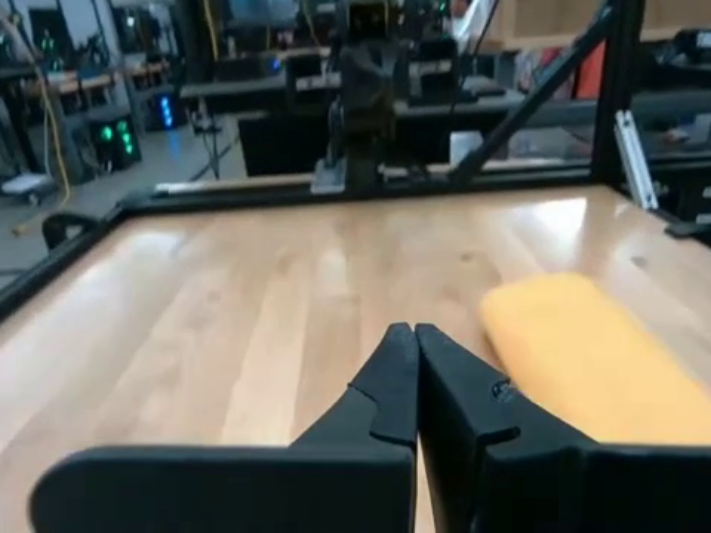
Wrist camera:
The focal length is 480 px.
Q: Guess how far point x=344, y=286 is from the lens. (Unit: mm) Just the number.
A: 489
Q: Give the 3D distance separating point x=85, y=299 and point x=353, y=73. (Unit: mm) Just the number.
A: 366
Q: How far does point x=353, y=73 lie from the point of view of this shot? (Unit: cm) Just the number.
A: 49.9
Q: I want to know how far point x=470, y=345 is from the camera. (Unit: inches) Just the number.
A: 15.0
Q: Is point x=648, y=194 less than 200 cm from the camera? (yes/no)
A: yes
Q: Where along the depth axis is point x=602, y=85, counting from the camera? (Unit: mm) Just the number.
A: 677
